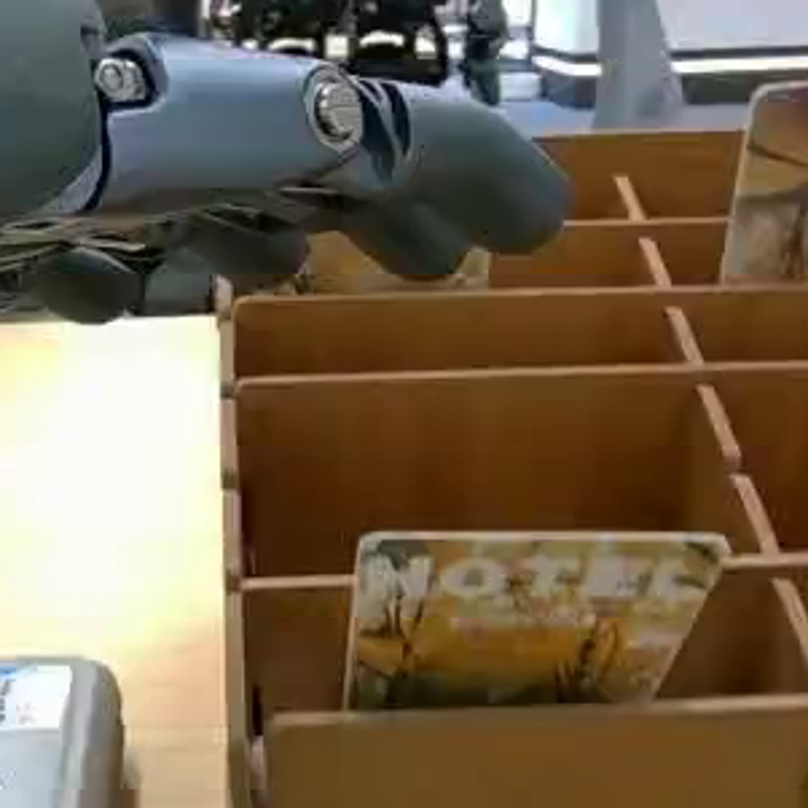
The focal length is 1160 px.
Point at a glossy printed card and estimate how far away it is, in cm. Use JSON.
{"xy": [535, 621], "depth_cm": 17.6}
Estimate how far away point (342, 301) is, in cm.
25.0
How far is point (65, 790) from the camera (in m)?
0.233
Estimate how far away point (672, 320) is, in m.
0.246
